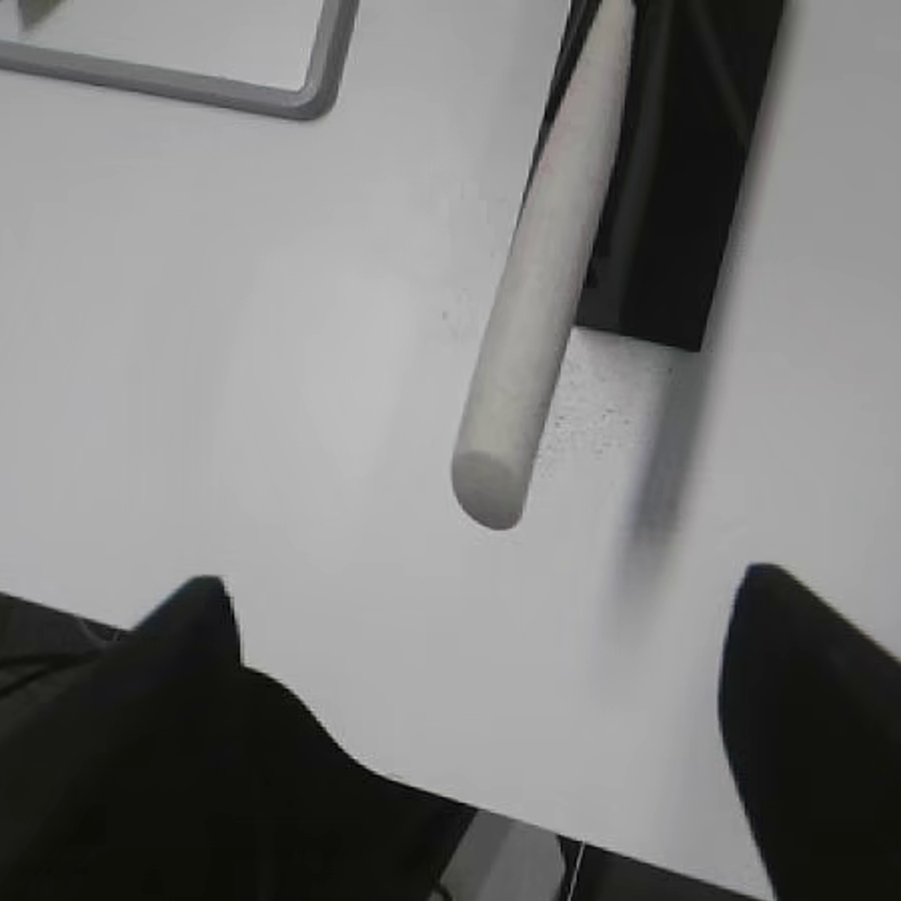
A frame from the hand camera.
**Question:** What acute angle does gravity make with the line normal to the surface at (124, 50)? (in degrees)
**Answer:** 2°

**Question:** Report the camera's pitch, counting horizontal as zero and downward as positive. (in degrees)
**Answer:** 78°

